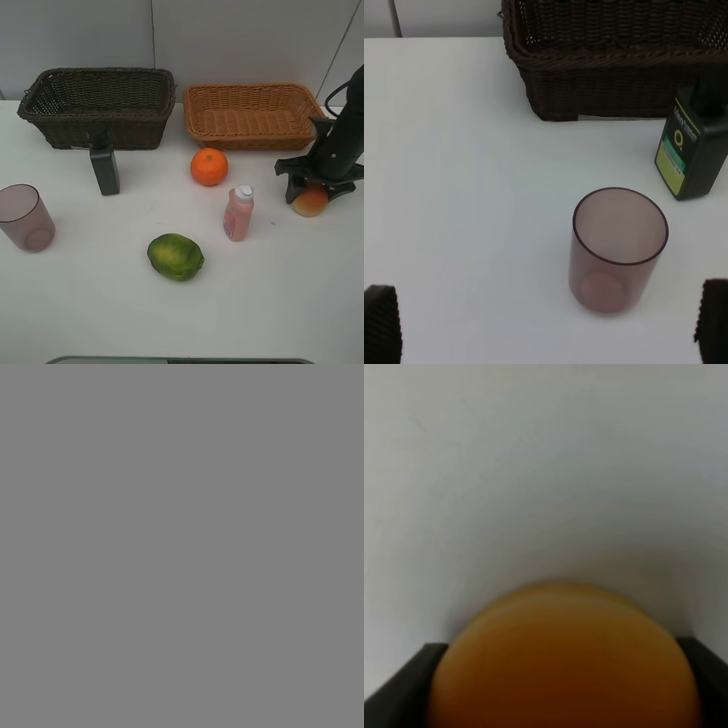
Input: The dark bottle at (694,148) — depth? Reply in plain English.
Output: I'd estimate 41 centimetres.
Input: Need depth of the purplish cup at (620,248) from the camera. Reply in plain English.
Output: The depth is 40 centimetres.
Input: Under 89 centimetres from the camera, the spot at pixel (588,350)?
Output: Yes
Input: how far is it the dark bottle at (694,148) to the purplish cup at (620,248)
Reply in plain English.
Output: That's roughly 11 centimetres.
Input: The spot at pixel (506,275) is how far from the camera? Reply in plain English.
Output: I'd estimate 40 centimetres.
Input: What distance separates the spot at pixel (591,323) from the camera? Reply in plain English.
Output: Estimated at 38 centimetres.
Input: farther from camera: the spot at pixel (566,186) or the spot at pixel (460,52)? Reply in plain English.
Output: the spot at pixel (460,52)
